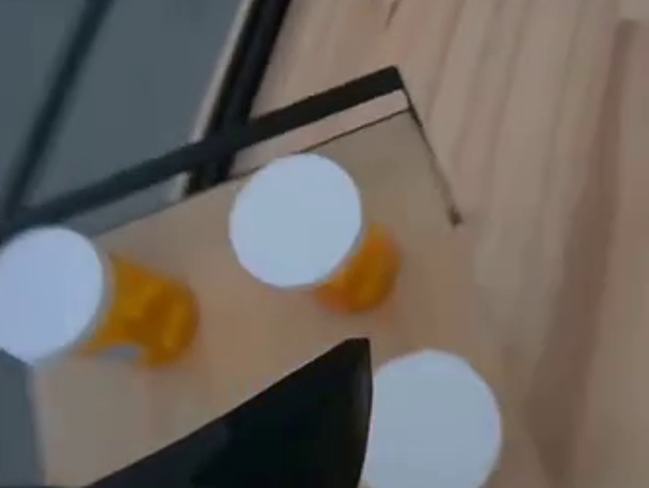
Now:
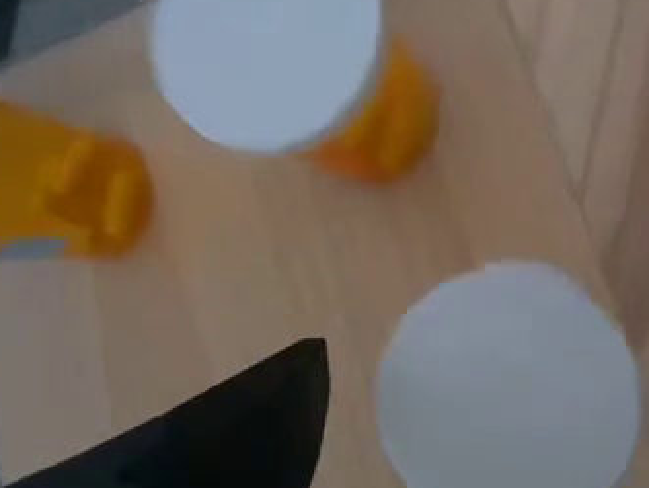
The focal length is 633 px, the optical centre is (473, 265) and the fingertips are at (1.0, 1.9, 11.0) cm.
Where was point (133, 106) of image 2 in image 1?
[196, 261]
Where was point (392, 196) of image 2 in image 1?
[364, 322]
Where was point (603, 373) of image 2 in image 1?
[478, 409]
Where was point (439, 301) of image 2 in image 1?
[389, 372]
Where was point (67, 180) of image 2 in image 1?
[142, 310]
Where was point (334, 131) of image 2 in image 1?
[335, 277]
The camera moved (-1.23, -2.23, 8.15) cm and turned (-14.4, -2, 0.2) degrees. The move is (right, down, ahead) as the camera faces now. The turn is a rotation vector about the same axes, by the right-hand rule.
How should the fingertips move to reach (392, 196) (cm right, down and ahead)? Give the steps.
Same point in image 1: (364, 322)
Lens distortion: small
Without the rotation = (364, 322) rotated by (14.4, 2, -0.2) degrees = (386, 162)
Shift in y = 162 - 196 = -34 px
Pixels from centre = 162 - 265 = -103 px
Depth = (focal length × move down - pixels from centre × move ahead) / shift = (633 × (-2.23) - (-103) × 8.15) / (-34) = (-1411.59 - (-839.45)) / (-34) = -572.14 / (-34) = 16.8 cm
Right of the camera = (x - centre x) × depth / focal length = (392 - 473) × 16.8 / 633 = -2.1 cm
Down from the camera = (y - centre y) × depth / focal length = (196 - 265) × 16.8 / 633 = -1.8 cm
From the fingertips = (right, down, depth) - fingertips = (-2.1, -1.8, 16.8) - (1.0, 1.9, 11.0) = (-3.1, -3.7, 5.8) cm
Between the fingers? no
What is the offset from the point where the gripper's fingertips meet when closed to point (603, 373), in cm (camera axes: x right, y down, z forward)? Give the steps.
Same point in image 1: (478, 409)
Lens distortion: small
Without the rotation = (478, 409) rotated by (14.4, 2, -0.2) degrees = (500, 247)
Shift in y = 247 - 373 = -126 px
Pixels from centre = 247 - 265 = -18 px
Depth = (focal length × move down - pixels from centre × move ahead) / shift = (633 × (-2.23) - (-18) × 8.15) / (-126) = (-1411.59 - (-146.7)) / (-126) = -1264.89 / (-126) = 10.0 cm
Right of the camera = (x - centre x) × depth / focal length = (603 - 473) × 10.0 / 633 = 2.1 cm
Down from the camera = (y - centre y) × depth / focal length = (373 - 265) × 10.0 / 633 = 1.7 cm
From the fingertips = (right, down, depth) - fingertips = (2.1, 1.7, 10.0) - (1.0, 1.9, 11.0) = (1.1, -0.2, -1.0) cm
Between the fingers? yes
